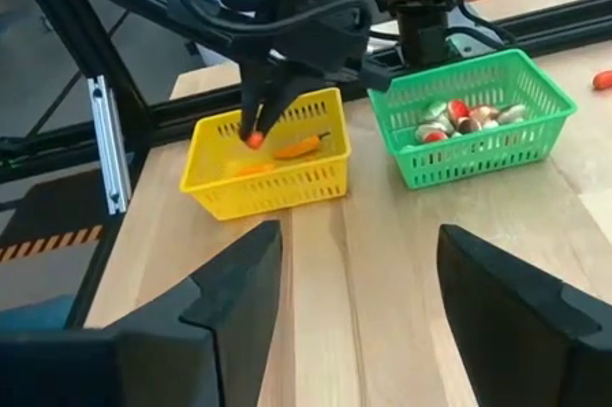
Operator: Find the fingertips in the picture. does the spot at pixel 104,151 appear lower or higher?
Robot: higher
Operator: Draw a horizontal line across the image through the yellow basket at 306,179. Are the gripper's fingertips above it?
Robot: no
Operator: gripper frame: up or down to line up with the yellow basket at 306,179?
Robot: down
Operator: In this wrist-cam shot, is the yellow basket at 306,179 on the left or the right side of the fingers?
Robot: left
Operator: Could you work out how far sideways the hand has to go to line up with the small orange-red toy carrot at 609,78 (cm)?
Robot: right by 27.1 centimetres
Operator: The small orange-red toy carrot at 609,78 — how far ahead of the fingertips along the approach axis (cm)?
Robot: approx. 34.0 centimetres
